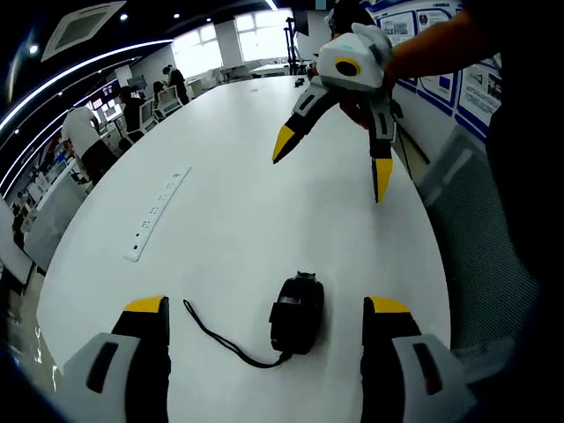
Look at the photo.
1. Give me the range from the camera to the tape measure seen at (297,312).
about 14.7 cm
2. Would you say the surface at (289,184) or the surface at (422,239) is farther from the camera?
the surface at (289,184)
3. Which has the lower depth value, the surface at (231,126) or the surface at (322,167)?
the surface at (322,167)
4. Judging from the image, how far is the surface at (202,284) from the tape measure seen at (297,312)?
about 17.1 cm
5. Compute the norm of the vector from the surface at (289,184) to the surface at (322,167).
about 9.3 cm
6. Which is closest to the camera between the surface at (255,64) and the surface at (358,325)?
the surface at (358,325)
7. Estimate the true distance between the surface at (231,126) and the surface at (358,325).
about 71.5 cm
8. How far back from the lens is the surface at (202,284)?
about 25.6 cm
